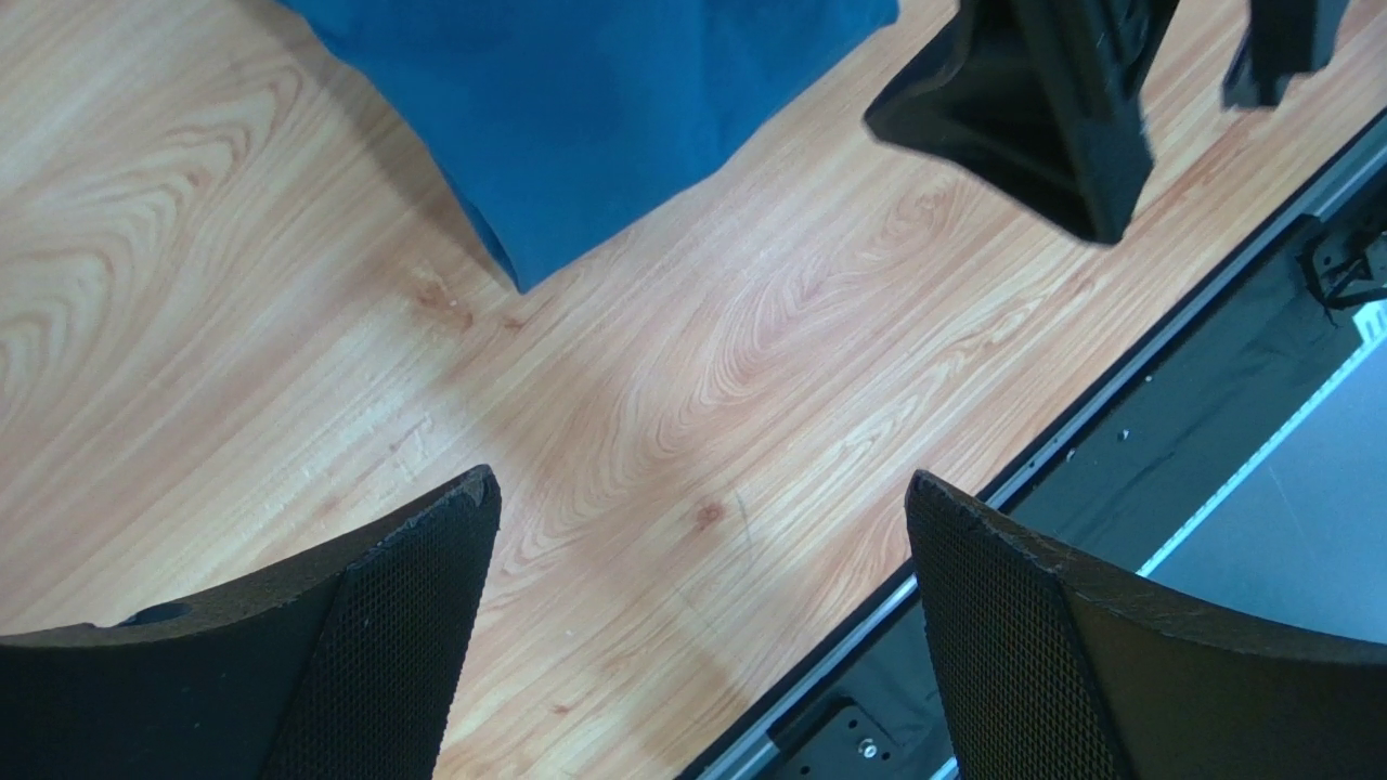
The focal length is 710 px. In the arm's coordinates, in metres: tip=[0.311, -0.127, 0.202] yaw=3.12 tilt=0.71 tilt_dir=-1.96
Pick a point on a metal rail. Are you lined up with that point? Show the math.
Metal rail: at (1101, 405)
Going straight down, the gripper lands at: (581, 349)
Offset right in the picture ≈ 0.326 m
Offset up in the picture ≈ -0.050 m
Picture right, in the arm's axes = (cos(yaw), sin(yaw)) = (cos(3.12), sin(3.12)) = (-1.000, 0.022)
Picture up, in the arm's axes = (-sin(yaw), cos(yaw)) = (-0.022, -1.000)
Move = offset right × picture right + offset up × picture up = 0.326 × (-1.000, 0.022) + (-0.050) × (-0.022, -1.000) = (-0.325, 0.057) m
Target = tip + move = (0.311, -0.127) + (-0.325, 0.057) = (-0.014, -0.070) m
Length of the move = √((-0.325)² + 0.057²) = 0.330 m
Lined up (within 0.02 m)? 0.330 ≥ 0.02, so no
